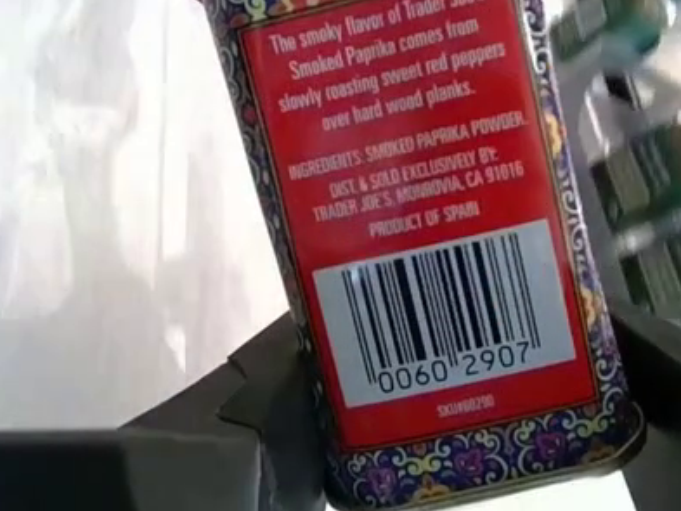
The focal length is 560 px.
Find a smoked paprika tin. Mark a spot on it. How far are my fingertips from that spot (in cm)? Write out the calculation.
Where the fingertips would meet: at (465, 314), depth ≈ 10.9 cm
Smoked paprika tin: at (416, 198), depth ≈ 7.2 cm
Ahead = object depth − fingertip depth = 7.2 − 10.9 = -3.7 cm
Right of the fingertips ≈ -1.0 cm
Down from the fingertips ≈ -2.1 cm
Total distance = √(ahead² + right² + down²) = √((-3.7)² + (-1.0)² + (-2.1)²) = 4.4 cm
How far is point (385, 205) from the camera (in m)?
0.073
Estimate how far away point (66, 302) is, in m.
0.157
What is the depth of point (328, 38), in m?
0.071
